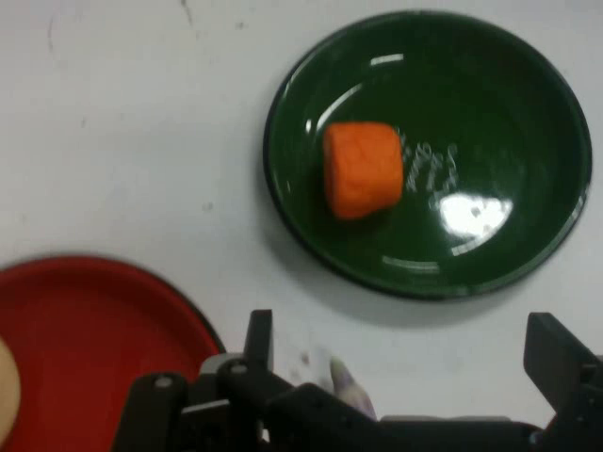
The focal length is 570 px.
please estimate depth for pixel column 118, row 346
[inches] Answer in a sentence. Along the camera's viewing axis, pixel column 118, row 346 is 15.0 inches out.
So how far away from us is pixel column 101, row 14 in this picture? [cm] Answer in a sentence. The depth of pixel column 101, row 14 is 49.5 centimetres.
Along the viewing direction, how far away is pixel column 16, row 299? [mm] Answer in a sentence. Pixel column 16, row 299 sits 383 millimetres from the camera.
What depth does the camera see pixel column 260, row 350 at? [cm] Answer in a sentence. The estimated depth of pixel column 260, row 350 from the camera is 14.2 centimetres.
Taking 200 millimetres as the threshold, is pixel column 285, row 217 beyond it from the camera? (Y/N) Y
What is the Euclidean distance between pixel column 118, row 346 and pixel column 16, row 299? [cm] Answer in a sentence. Taking depth into account, pixel column 118, row 346 and pixel column 16, row 299 are 7.5 centimetres apart.
